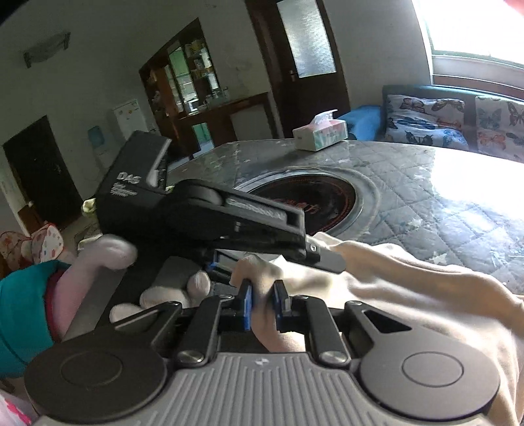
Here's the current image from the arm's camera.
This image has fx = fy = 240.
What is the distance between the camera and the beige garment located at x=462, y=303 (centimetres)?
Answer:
It's roughly 14.3 centimetres from the lens.
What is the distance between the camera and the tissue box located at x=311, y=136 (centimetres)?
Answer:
It's roughly 56.0 centimetres from the lens.
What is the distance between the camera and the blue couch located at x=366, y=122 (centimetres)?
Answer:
It's roughly 133.3 centimetres from the lens.
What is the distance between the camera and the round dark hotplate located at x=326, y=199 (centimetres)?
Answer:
It's roughly 38.8 centimetres from the lens.
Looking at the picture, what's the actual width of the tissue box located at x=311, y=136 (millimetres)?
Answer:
I'd estimate 61 millimetres.
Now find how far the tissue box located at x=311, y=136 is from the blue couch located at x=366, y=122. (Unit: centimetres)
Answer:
Somewhere around 104.0 centimetres.
